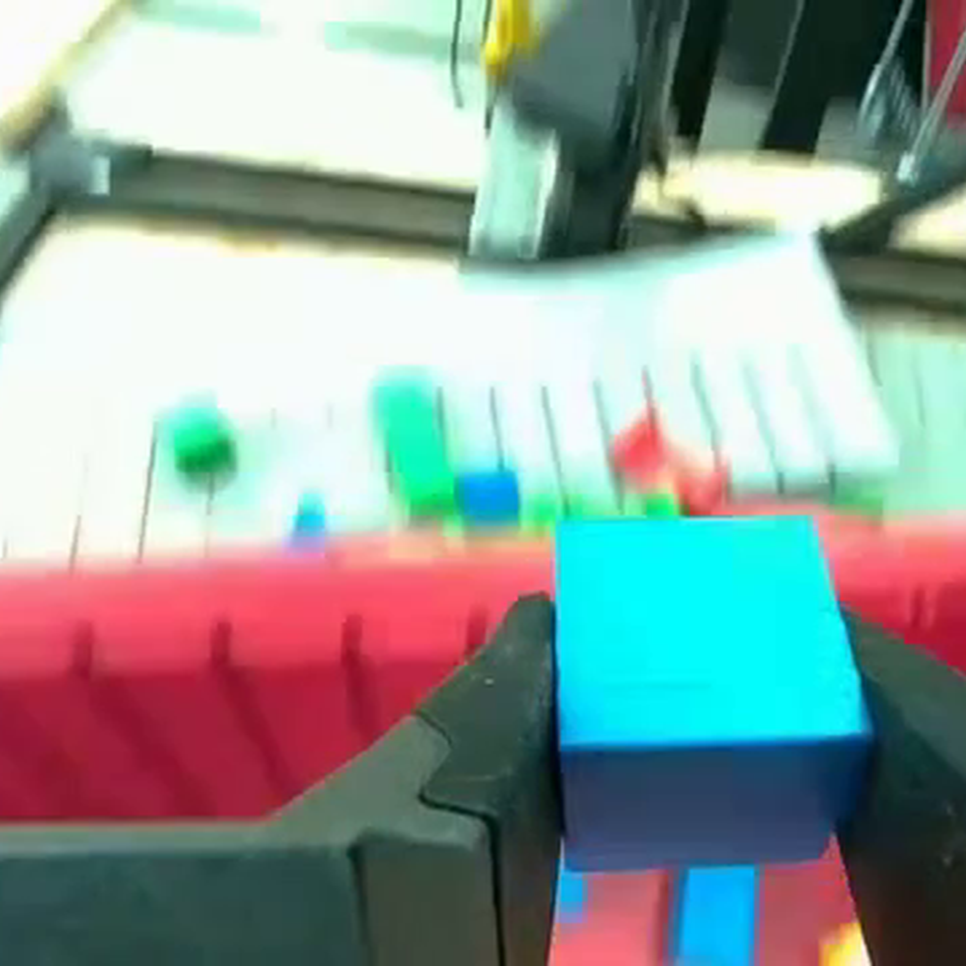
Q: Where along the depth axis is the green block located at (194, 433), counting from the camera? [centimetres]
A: About 46cm from the camera.
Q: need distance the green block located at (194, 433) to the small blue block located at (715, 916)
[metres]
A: Straight line: 0.35m.
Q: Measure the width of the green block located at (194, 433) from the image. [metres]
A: I'd say 0.03m.
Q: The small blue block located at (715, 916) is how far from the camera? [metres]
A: Approximately 0.36m.
